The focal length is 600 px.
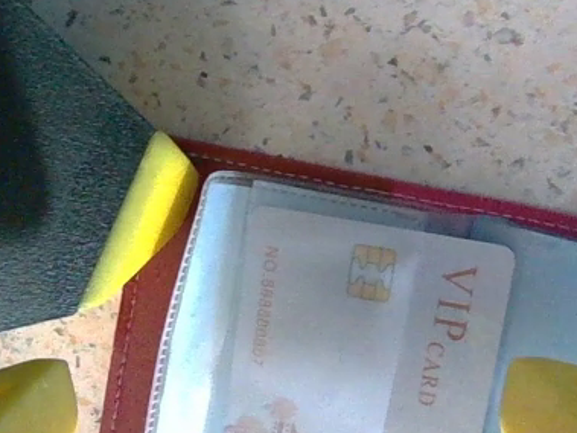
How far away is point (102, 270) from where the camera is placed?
0.104 meters

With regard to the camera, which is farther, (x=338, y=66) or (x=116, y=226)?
(x=338, y=66)

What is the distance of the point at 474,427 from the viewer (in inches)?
5.33

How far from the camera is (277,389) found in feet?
0.447

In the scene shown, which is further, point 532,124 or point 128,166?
point 532,124

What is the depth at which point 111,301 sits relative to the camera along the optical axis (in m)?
0.150

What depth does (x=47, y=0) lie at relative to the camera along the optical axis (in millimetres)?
137

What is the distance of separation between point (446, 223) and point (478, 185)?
0.011 meters

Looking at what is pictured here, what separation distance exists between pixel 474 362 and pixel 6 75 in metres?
0.108

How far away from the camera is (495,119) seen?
12.8cm

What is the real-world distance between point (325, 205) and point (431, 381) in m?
0.045

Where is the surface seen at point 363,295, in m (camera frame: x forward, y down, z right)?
(0.130, 0.017, 0.016)

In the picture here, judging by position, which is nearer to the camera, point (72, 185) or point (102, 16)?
point (72, 185)

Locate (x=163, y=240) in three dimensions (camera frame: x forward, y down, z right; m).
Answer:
(0.126, 0.005, -0.026)

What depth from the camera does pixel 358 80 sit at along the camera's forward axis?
130 mm

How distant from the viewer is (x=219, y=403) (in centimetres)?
13.9

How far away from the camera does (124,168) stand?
3.85 inches

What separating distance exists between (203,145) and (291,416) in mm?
64

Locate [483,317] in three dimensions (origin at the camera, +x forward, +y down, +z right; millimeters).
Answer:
(132, 22, 42)

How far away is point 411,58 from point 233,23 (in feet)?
0.133

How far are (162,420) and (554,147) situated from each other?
0.347 ft
